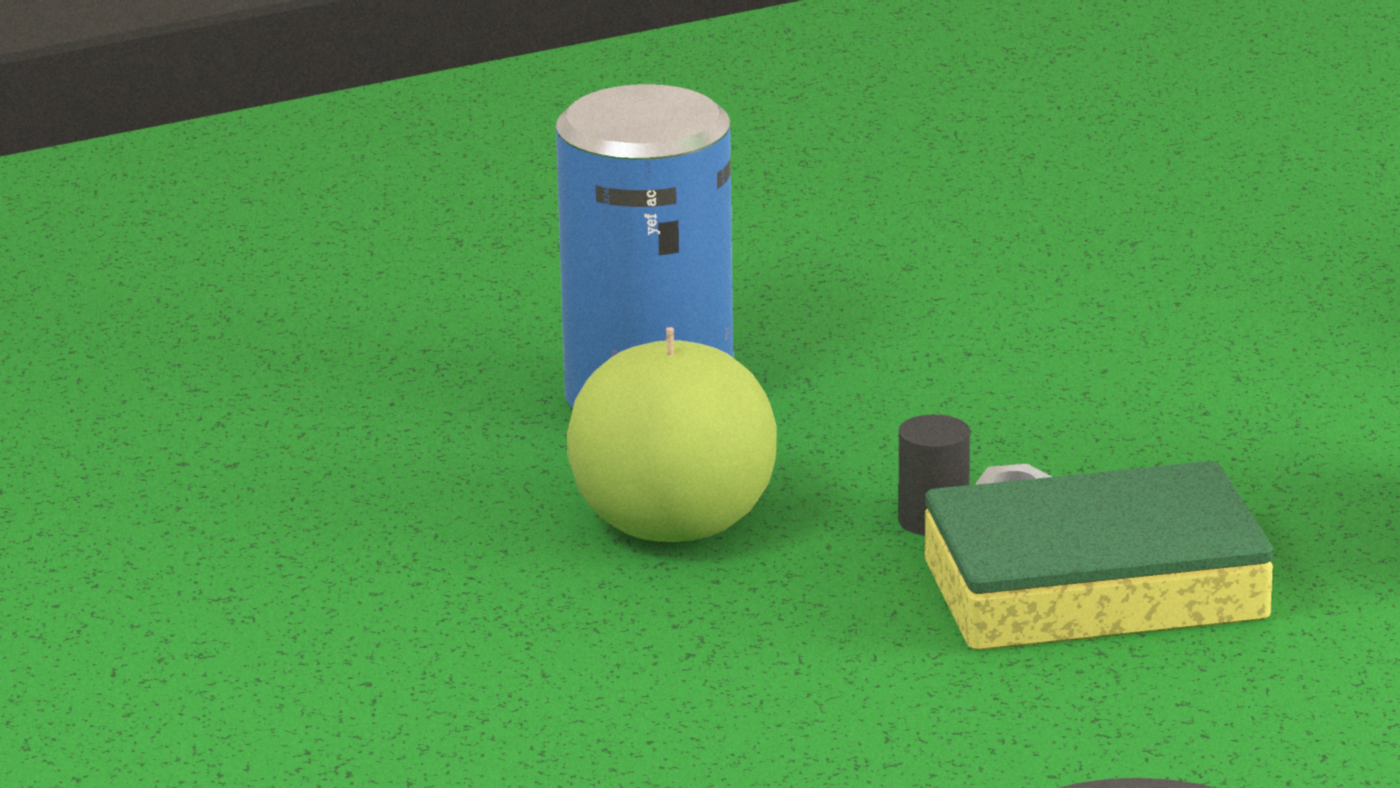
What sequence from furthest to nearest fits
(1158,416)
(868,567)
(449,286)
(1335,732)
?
(449,286), (1158,416), (868,567), (1335,732)

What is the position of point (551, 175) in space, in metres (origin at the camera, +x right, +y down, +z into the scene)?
(-0.065, -0.095, 1.963)

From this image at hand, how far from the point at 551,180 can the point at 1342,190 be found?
34.2 cm

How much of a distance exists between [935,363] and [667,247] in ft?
0.479

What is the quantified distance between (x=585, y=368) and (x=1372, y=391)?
30.8 centimetres

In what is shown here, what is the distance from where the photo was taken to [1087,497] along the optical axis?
1.621 m

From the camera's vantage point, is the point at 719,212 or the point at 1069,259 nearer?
the point at 719,212

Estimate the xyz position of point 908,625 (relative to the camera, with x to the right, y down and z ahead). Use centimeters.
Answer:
(7.4, 8.2, 159.8)

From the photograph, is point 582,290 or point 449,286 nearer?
point 582,290

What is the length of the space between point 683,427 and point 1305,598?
0.231 meters

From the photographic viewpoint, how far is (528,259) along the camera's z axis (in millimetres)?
1885

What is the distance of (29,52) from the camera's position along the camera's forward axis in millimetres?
2504

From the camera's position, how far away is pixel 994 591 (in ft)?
5.150

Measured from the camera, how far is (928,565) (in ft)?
5.360

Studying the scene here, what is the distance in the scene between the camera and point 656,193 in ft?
5.536

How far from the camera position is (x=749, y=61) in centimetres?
207.9

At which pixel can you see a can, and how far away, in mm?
(642,224), 1692 mm

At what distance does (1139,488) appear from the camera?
1.626 m
